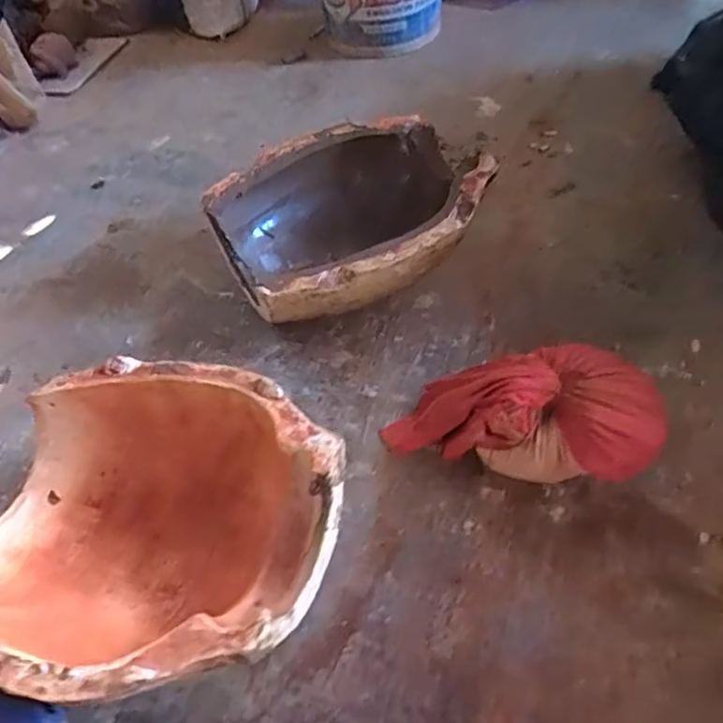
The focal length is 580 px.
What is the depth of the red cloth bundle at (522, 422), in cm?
60.5
